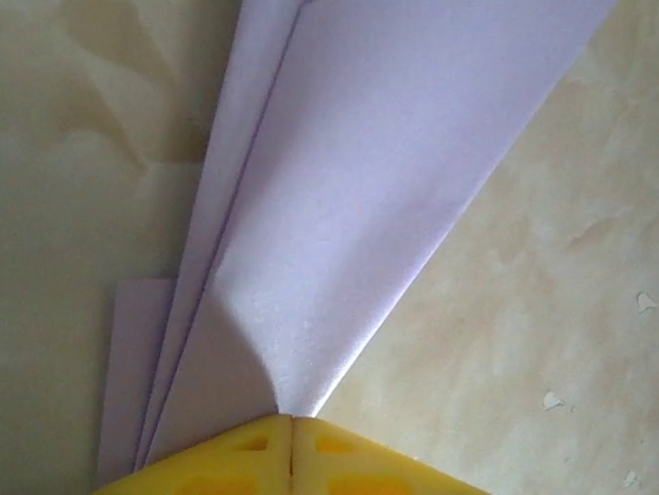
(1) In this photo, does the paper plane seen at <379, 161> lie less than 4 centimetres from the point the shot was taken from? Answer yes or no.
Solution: No
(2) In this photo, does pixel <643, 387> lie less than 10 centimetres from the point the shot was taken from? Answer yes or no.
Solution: No
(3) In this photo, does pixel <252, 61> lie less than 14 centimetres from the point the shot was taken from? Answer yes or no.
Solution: Yes
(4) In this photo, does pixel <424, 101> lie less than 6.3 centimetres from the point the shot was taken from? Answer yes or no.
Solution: No
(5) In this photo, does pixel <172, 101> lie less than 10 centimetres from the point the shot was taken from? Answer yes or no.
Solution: Yes
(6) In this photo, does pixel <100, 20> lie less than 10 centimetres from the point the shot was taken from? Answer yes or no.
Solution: Yes
